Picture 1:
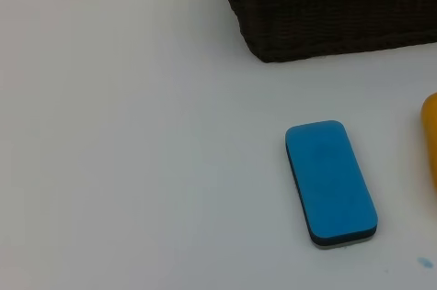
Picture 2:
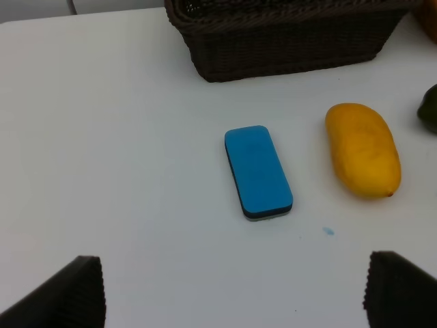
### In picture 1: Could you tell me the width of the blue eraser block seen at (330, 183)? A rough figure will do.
50 mm.

